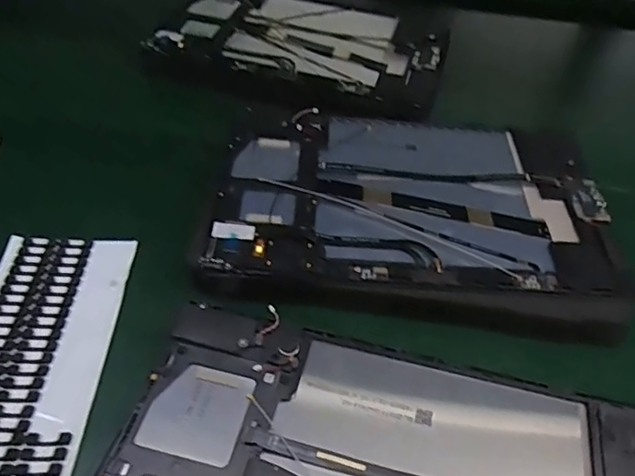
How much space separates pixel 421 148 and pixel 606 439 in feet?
0.69

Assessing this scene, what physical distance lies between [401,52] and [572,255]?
25.2 cm

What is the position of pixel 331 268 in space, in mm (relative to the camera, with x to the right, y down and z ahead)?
(8, 17, 303)

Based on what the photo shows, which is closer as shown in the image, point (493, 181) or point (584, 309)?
point (584, 309)

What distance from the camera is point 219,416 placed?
24.5 cm

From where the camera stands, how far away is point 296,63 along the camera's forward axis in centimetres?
46.2

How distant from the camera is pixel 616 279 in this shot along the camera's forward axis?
309mm

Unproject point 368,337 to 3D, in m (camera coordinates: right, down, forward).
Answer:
(0.028, 0.054, 0.301)

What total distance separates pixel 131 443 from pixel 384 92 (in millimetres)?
316

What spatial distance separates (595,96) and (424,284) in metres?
0.86

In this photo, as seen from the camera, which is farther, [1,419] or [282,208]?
[282,208]

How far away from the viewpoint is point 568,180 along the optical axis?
360 millimetres

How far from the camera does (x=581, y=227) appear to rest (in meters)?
0.34

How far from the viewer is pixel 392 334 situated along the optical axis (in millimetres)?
301

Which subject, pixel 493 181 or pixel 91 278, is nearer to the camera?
pixel 91 278

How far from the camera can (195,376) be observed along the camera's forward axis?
25.8 centimetres

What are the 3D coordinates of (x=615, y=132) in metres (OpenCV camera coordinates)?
(0.526, -0.187, 0.979)

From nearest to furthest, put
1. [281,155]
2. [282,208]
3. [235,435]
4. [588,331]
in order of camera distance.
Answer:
[235,435] → [588,331] → [282,208] → [281,155]

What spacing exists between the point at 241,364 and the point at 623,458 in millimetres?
170

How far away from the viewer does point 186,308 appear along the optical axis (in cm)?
27.8

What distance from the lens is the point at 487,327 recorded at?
295 mm

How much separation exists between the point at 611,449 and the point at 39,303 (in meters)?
0.29

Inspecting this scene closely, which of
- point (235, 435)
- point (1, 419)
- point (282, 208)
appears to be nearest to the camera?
point (235, 435)
